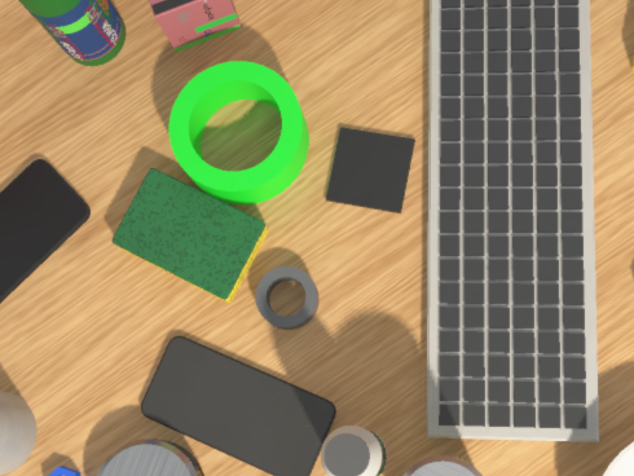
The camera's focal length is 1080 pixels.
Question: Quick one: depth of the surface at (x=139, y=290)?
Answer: Around 89.4 cm

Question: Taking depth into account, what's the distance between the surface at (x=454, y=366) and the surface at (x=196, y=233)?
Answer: Around 23.2 cm

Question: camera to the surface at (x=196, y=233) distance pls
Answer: Around 87.3 cm

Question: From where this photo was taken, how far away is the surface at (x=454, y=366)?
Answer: Around 83.8 cm

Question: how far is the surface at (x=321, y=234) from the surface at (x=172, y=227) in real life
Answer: Around 12.2 cm

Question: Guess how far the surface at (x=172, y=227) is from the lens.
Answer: Around 87.6 cm

